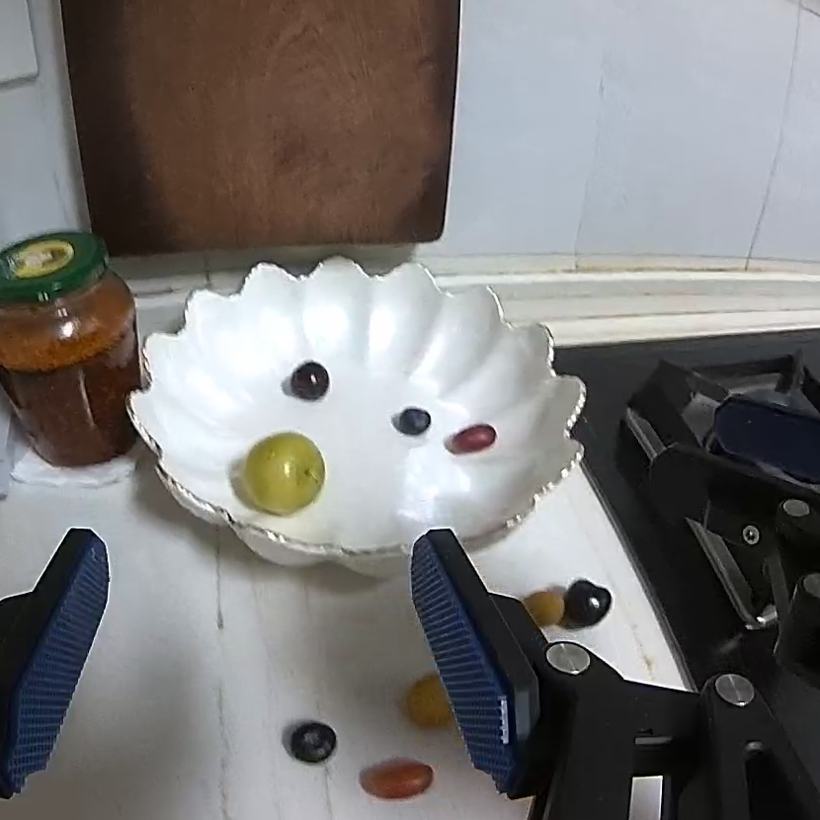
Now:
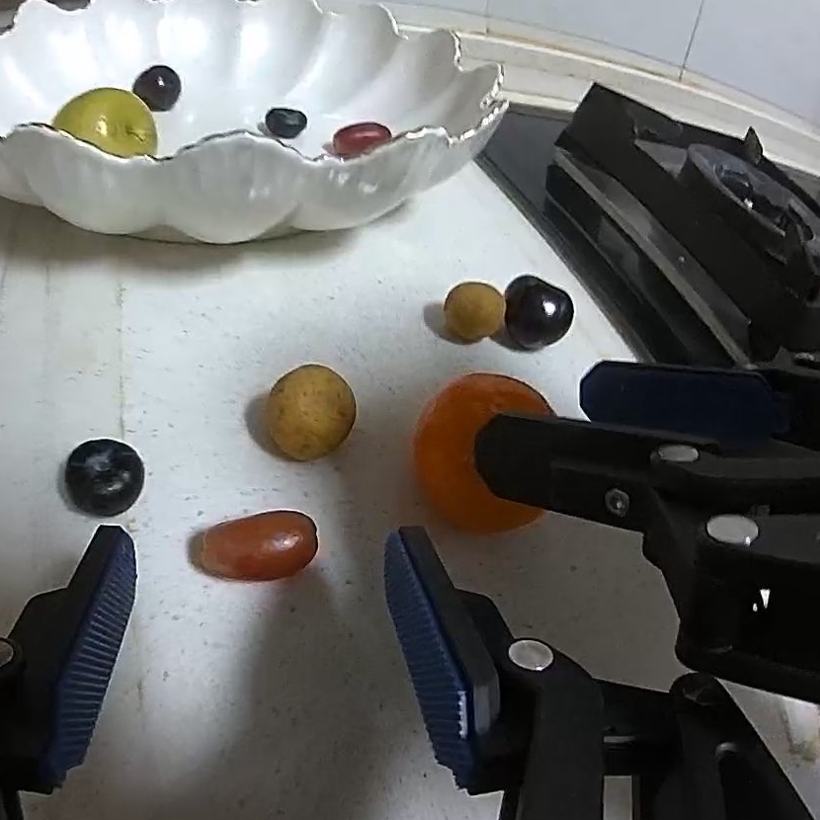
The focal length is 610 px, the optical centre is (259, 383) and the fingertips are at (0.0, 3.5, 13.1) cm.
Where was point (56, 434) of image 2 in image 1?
[277, 712]
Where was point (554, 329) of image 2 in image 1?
[596, 616]
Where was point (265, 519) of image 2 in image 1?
[408, 770]
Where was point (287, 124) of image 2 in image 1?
[416, 426]
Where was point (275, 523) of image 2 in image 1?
[413, 772]
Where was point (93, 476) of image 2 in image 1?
[308, 745]
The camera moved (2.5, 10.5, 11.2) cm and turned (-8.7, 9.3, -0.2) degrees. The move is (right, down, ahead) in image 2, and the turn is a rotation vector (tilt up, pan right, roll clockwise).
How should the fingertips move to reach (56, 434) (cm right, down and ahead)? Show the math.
Same point in image 1: (277, 712)
Lens distortion: too large to triangulate
Depth ≈ 18.1 cm
Right of the camera ≈ -6.3 cm
Down from the camera ≈ 1.6 cm
From the fingertips = (right, down, depth) - fingertips = (-6.3, 1.6, 18.1) - (0.0, 3.5, 13.1) = (-6.3, -1.9, 5.0) cm
If I closed now, would that point be between the fingertips? no
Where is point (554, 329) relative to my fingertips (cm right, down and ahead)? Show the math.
Same point in image 1: (596, 616)
Lens distortion: too large to triangulate
Depth ≈ 21.0 cm
Right of the camera ≈ 11.1 cm
Down from the camera ≈ -2.1 cm
From the fingertips = (right, down, depth) - fingertips = (11.1, -2.1, 21.0) - (0.0, 3.5, 13.1) = (11.1, -5.6, 7.9) cm
If I closed now, would that point be between the fingertips? no
